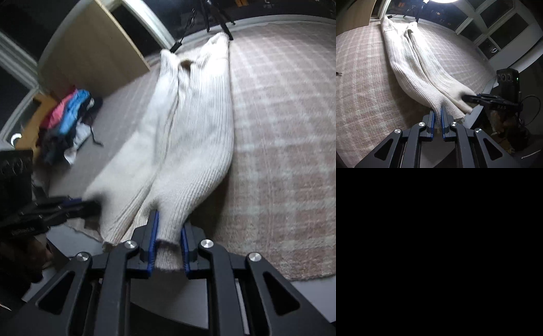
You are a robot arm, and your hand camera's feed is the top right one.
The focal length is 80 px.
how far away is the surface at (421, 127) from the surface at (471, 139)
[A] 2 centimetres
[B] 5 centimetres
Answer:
B
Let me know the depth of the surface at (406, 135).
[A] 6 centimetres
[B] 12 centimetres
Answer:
A
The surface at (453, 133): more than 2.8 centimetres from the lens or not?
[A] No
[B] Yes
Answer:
B
